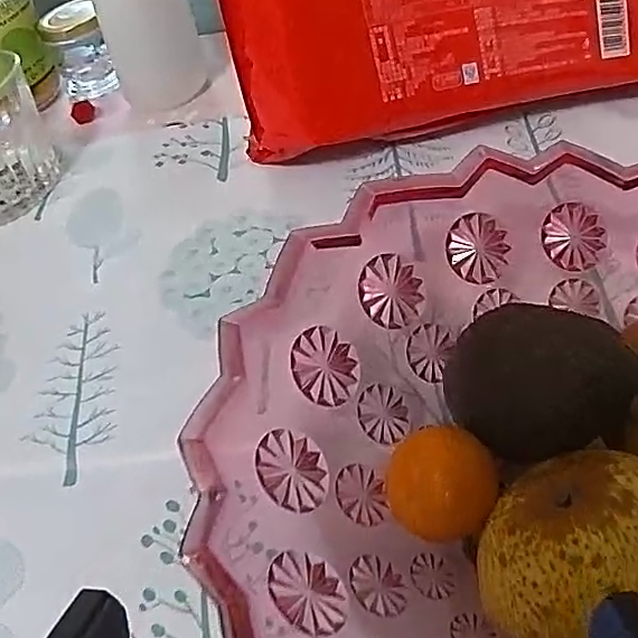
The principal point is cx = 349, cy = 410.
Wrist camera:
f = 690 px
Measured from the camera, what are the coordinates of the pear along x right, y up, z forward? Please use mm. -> (66, -38, 189)
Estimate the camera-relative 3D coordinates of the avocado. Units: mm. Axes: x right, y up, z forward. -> (58, 12, 215)
